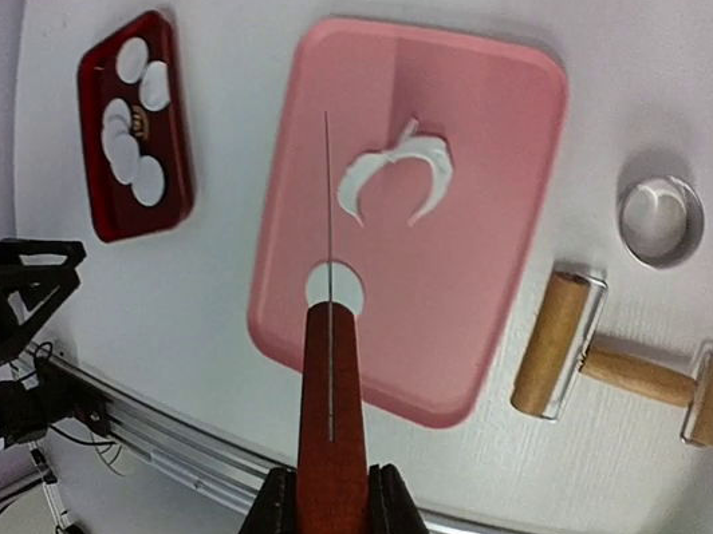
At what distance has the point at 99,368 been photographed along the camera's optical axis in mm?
576

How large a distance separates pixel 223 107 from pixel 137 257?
0.209 metres

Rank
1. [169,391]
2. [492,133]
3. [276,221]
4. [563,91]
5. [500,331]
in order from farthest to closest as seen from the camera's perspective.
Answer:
[169,391], [276,221], [500,331], [492,133], [563,91]

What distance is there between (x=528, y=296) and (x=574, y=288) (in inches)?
1.72

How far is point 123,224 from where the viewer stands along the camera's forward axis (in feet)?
1.610

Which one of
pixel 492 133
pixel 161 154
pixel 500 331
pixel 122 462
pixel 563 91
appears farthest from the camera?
pixel 122 462

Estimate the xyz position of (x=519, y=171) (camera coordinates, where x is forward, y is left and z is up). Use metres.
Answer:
(0.312, -0.117, 0.067)

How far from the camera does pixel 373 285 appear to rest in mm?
376

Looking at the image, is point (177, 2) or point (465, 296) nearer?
point (465, 296)

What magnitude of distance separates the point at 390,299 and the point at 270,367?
150mm

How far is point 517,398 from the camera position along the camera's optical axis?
0.320 m

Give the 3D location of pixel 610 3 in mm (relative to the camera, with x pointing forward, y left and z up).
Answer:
(260, -185, 187)

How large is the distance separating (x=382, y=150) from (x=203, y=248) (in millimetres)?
213

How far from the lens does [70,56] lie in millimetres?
499

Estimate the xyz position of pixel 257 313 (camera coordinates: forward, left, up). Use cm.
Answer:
(43.0, 9.3, -4.5)

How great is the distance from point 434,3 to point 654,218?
0.229 meters

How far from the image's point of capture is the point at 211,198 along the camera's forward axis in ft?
1.419

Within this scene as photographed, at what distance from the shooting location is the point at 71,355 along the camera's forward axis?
0.608 m

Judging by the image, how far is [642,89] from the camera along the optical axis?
26.5 cm

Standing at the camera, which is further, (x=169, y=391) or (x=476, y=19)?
(x=169, y=391)

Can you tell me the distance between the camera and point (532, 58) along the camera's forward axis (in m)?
0.289

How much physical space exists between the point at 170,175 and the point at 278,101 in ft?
0.484

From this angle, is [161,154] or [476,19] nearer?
[476,19]
